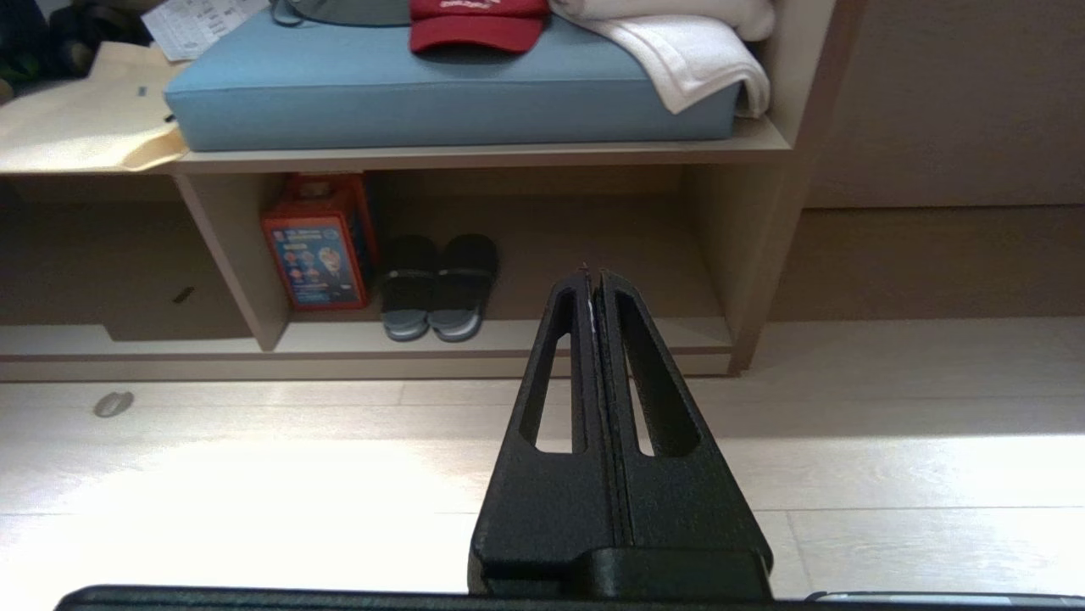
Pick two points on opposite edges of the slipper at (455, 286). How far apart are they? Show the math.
Physical size ≈ 9.9 cm
Edge pixels: (436, 282), (489, 293)
Apparent size = sqrt((489 - 436)^2 + (293 - 282)^2) = 54 px
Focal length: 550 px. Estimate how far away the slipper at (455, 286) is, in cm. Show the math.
Depth = focal length * physical size / apparent size = 550 * 9.9 / 54 = 100.8 cm
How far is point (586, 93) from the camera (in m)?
0.675
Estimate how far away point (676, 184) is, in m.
1.272
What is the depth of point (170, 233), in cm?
120.4
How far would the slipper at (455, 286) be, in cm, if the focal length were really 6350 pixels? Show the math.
Depth = focal length * physical size / apparent size = 6350 * 9.9 / 54 = 1164.2 cm
